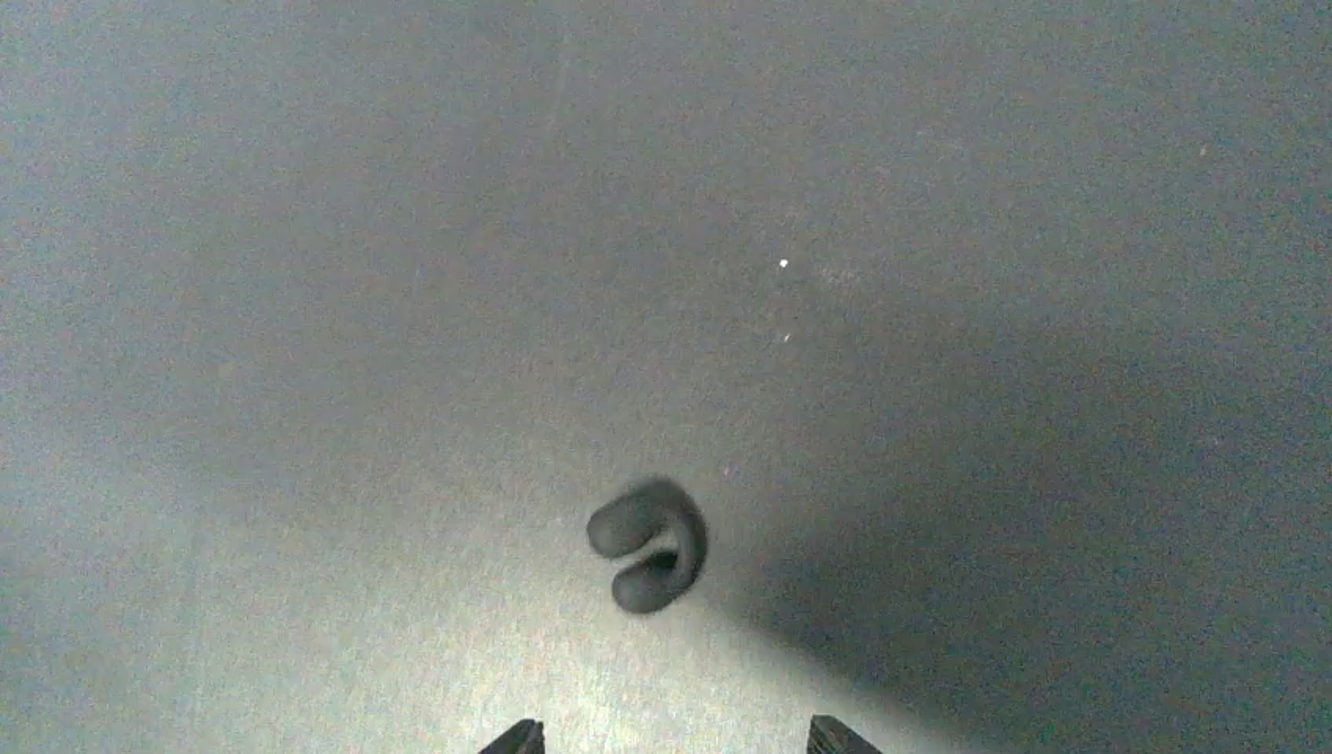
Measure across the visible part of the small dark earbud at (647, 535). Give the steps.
Actual size ≈ 2.7 cm
Endpoints: (626, 493), (678, 597)
Size in the image = √((678 − 626)² + (597 − 493)²) = 116 px
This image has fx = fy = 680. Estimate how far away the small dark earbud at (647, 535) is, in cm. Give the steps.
Distance from the camera = focal length × actual size ÷ size in the image = 680 × 2.7 ÷ 116 = 15.8 cm
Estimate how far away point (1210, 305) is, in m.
0.135
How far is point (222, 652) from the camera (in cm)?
19.5
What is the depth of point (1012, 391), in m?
0.143
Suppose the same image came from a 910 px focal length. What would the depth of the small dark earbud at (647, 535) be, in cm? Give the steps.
Distance from the camera = focal length × actual size ÷ size in the image = 910 × 2.7 ÷ 116 = 21.2 cm
